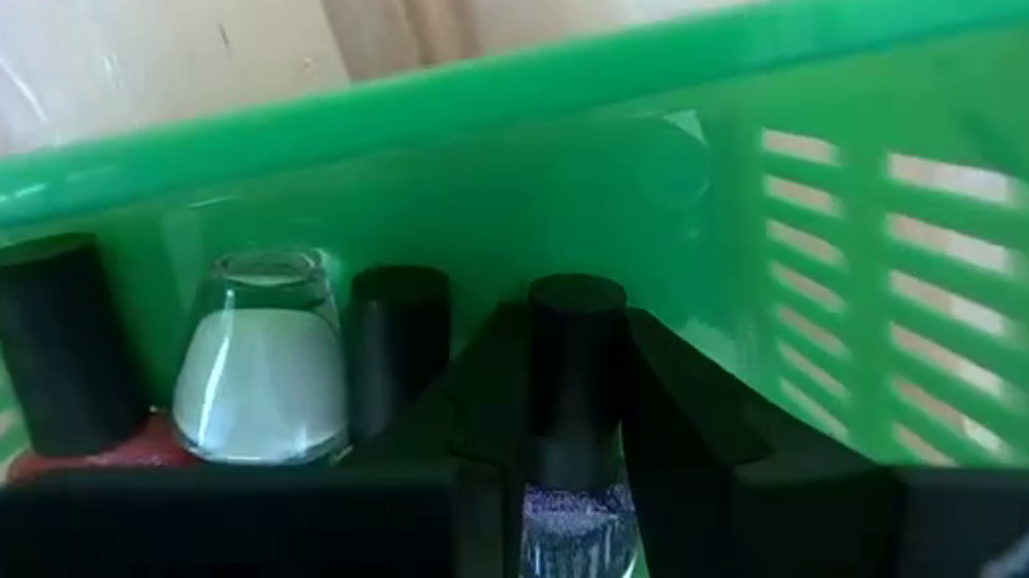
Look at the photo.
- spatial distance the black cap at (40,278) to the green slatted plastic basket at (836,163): 12.1 cm
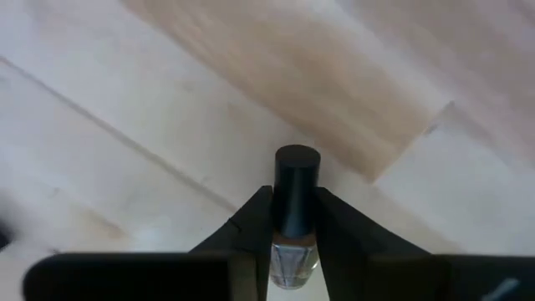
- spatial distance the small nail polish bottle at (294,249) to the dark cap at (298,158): 3.2 cm
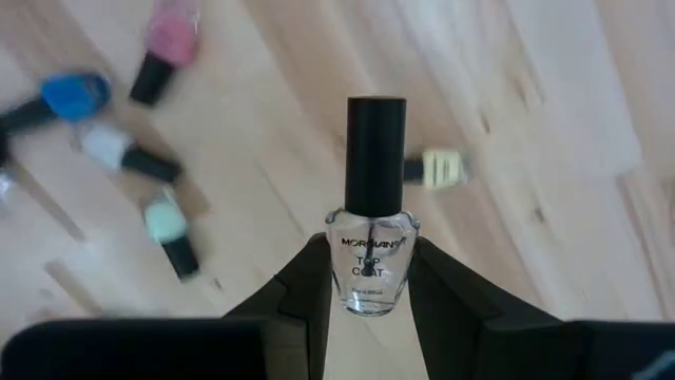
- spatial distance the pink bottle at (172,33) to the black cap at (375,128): 15.8 cm
